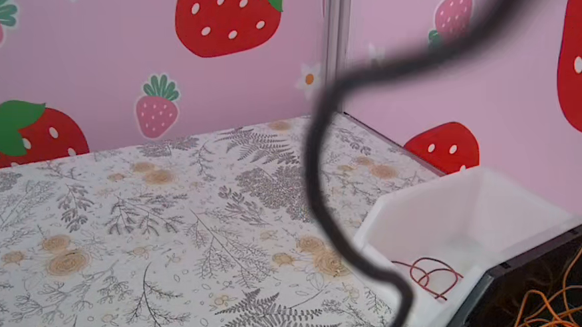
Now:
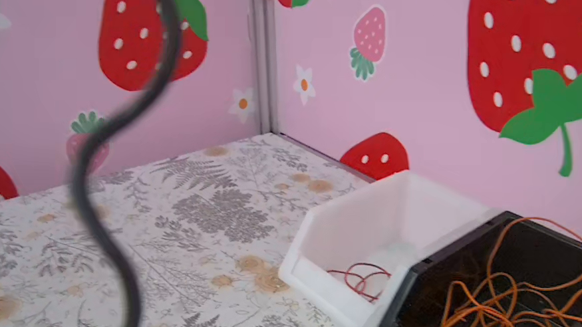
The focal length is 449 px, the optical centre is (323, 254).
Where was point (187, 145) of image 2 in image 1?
[252, 117]
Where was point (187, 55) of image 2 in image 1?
[260, 25]
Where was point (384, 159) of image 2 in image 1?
[453, 150]
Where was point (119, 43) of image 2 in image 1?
[196, 8]
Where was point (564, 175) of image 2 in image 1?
out of view
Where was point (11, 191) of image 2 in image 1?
[83, 146]
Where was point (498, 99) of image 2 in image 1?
out of view
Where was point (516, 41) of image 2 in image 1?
out of view
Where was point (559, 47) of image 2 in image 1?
out of view
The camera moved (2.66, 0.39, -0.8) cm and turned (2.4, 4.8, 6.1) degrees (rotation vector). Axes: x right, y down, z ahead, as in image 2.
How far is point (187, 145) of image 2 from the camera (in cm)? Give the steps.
Same point in image 1: (252, 117)
Lens distortion: small, but non-square pixels can throw off triangulation
Depth by eye ≈ 81.4 cm
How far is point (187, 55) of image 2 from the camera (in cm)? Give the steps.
Same point in image 1: (260, 25)
Lens distortion: small, but non-square pixels can throw off triangulation
Depth by eye ≈ 75.0 cm
